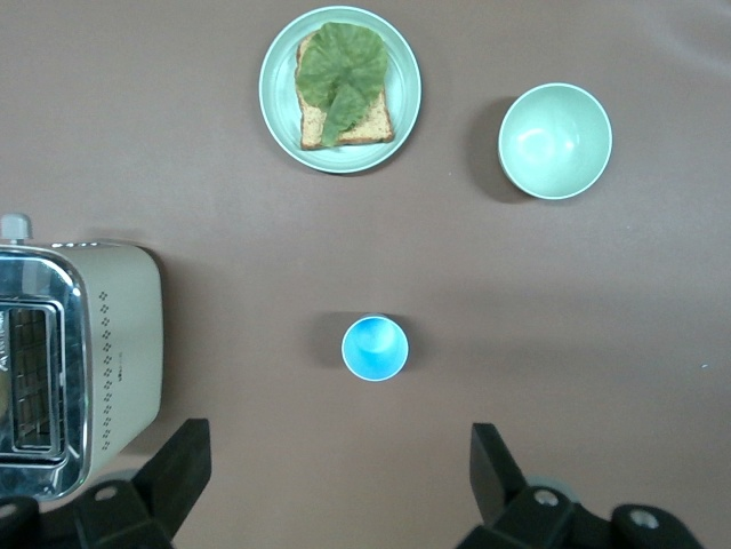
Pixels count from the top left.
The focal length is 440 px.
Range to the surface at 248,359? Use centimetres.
roughly 60 centimetres

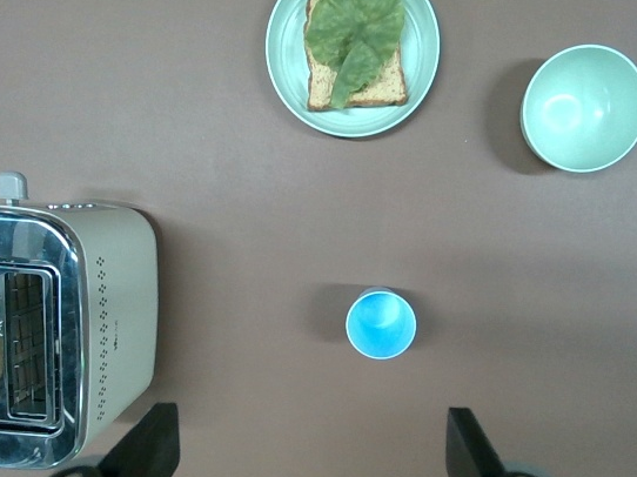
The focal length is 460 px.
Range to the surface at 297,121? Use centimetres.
roughly 57 centimetres

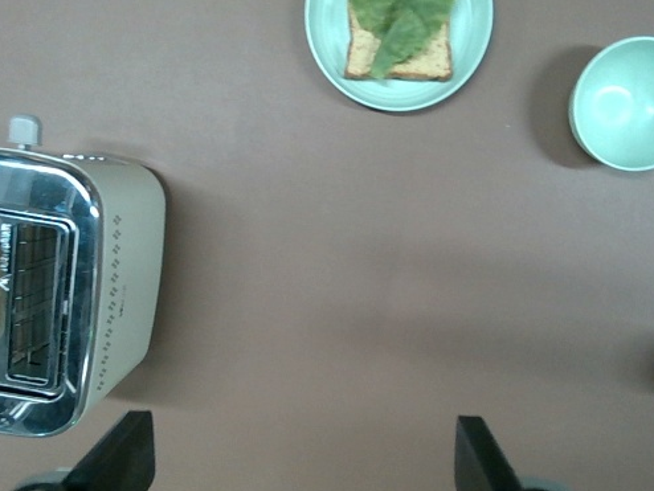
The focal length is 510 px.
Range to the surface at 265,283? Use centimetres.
roughly 61 centimetres

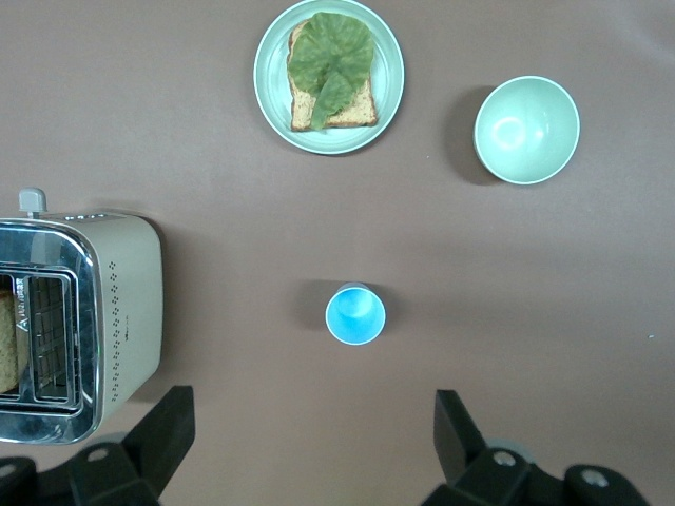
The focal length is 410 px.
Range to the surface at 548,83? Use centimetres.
roughly 52 centimetres

